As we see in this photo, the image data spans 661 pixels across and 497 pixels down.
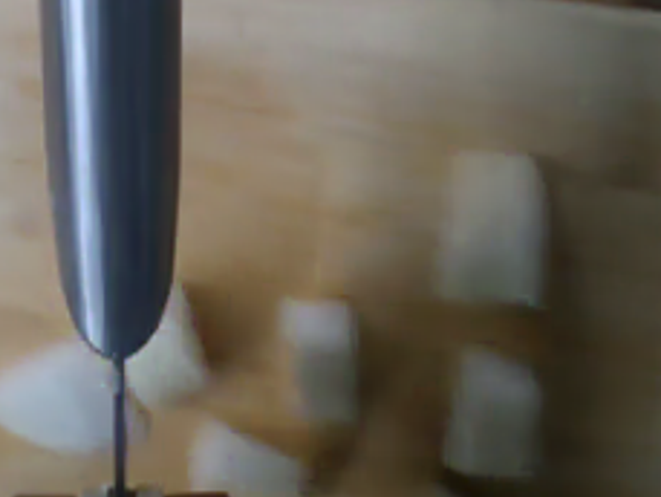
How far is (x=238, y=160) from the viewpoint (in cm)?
31.7

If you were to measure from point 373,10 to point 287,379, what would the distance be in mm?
93

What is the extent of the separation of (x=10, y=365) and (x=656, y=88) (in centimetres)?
17.3

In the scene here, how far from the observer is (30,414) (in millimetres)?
337

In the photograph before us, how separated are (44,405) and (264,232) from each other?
0.075m

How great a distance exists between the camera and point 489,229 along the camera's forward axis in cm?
29.2

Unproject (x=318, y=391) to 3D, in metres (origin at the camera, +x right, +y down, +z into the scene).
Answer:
(-0.003, 0.034, 0.320)

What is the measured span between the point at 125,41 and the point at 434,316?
18.5cm

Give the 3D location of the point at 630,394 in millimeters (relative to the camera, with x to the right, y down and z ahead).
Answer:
(68, 33, 318)

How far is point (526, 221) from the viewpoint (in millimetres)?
291

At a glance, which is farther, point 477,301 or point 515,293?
point 477,301

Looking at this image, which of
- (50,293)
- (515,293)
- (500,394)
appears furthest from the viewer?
(50,293)

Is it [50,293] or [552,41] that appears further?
[50,293]

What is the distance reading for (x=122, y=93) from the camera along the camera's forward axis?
148 mm

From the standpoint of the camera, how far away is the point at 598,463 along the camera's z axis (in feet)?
1.061

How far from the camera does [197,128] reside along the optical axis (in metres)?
0.316

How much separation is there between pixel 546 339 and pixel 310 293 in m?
0.056

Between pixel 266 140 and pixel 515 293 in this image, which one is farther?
pixel 266 140

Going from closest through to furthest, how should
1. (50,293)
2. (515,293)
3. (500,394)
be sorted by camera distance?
(515,293)
(500,394)
(50,293)

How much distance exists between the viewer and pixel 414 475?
1.082 ft

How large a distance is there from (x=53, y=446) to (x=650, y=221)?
0.158 meters

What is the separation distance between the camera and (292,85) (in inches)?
12.24

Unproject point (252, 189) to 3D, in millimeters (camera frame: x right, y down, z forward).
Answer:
(-19, -14, 318)
